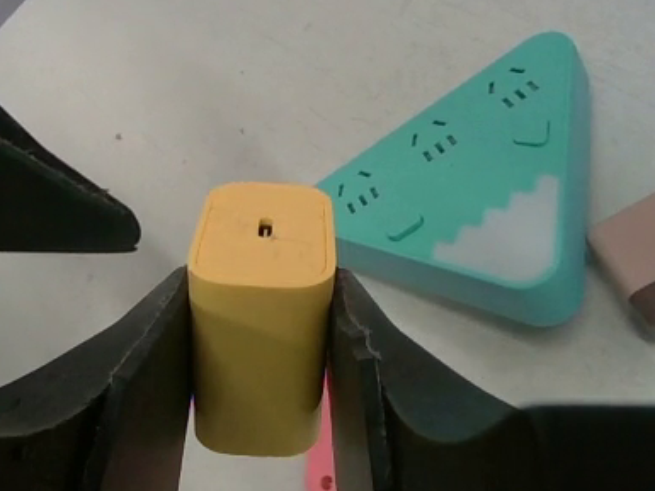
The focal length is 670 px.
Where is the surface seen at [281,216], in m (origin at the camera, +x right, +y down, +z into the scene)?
(-0.010, -0.006, 0.137)

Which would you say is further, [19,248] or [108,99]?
[108,99]

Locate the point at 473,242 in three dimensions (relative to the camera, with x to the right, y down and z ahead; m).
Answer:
(0.057, -0.002, 0.264)

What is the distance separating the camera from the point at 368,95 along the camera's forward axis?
14.78 inches

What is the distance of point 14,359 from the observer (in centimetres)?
41.6

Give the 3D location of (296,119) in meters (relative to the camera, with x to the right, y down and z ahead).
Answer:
(-0.019, -0.075, 0.392)

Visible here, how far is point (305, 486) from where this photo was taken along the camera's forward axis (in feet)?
0.988

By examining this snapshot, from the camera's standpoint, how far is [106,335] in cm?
10.2

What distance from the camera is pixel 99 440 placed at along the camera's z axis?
0.075m

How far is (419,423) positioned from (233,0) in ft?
1.464

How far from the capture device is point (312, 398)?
0.134 meters

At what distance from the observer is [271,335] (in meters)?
0.123

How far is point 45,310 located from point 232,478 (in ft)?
0.605

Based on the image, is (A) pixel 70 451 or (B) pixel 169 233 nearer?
(A) pixel 70 451

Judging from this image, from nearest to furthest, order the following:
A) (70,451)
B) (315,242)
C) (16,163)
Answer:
(70,451) → (315,242) → (16,163)

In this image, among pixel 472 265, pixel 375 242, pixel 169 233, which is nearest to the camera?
pixel 472 265

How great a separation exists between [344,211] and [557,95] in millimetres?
104

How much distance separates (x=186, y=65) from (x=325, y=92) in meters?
0.125

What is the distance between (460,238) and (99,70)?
13.95 inches

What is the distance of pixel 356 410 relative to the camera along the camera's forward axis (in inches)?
3.70

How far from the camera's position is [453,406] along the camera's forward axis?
77mm

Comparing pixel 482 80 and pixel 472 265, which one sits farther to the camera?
pixel 482 80
